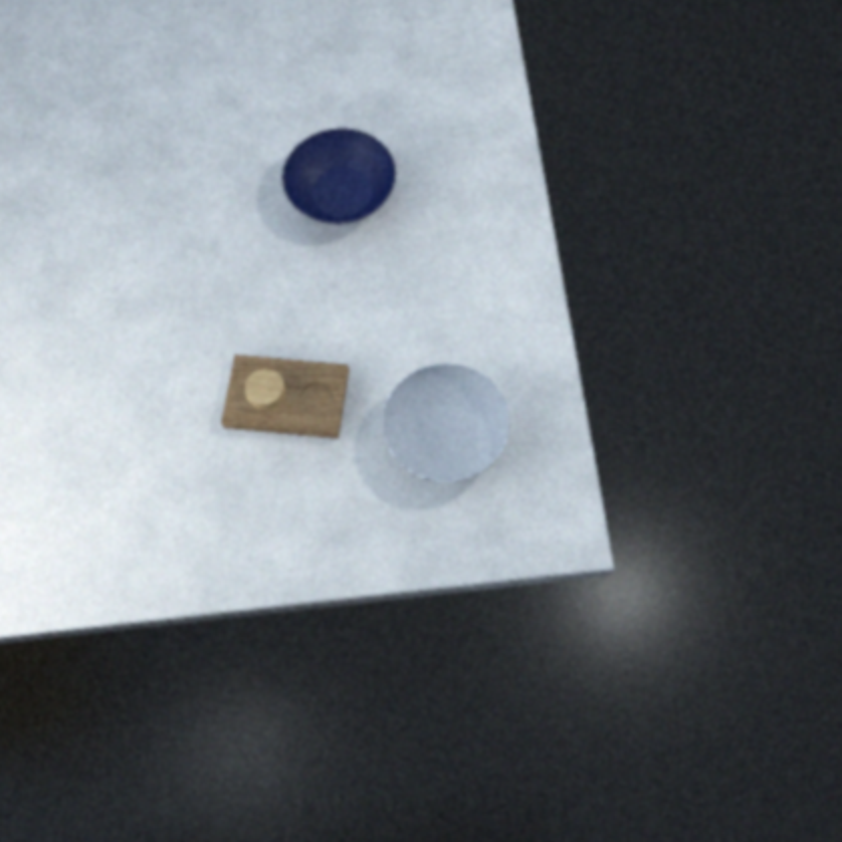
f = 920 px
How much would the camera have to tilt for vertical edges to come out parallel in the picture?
Approximately 68°.
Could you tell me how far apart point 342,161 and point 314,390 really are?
Approximately 29.8 cm.
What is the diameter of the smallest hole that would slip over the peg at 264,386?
Approximately 4.0 cm.
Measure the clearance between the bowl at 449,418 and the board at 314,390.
Approximately 4.9 cm.
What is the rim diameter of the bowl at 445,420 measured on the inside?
Approximately 12.7 cm.
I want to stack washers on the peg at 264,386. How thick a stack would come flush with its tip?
Approximately 1.5 cm.
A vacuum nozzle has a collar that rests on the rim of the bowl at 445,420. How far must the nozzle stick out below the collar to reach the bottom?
Approximately 3.3 cm.
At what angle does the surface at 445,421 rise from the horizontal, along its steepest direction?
Approximately 0°.
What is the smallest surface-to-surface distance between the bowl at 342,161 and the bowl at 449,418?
Approximately 19.5 cm.
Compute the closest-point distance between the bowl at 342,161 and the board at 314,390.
Approximately 16.2 cm.
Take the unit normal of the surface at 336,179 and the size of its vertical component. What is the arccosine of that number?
Approximately 1°.
